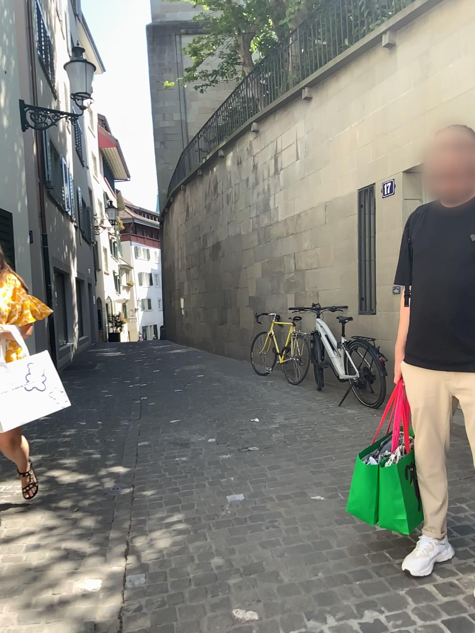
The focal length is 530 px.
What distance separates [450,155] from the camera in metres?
2.01

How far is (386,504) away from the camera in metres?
2.32

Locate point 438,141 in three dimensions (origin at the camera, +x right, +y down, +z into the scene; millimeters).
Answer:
(766, -667, 2045)

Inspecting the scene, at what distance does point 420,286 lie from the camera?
2.13 metres

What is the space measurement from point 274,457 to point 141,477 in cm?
101

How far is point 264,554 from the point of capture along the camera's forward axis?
8.50ft

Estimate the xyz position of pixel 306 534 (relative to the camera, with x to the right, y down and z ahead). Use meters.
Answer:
(0.36, 1.14, 2.77)

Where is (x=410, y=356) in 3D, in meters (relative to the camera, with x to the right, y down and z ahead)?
(0.72, 0.17, 2.23)

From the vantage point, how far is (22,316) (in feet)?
10.2

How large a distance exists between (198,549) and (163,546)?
0.20 meters

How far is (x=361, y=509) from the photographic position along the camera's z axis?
7.82 ft

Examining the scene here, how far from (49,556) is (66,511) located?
1.95 feet

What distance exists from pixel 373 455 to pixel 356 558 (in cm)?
51

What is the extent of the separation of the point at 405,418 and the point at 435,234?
836 mm

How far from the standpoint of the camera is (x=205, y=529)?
2928mm

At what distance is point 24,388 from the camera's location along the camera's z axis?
9.73 ft

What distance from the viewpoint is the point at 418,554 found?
2.24 m
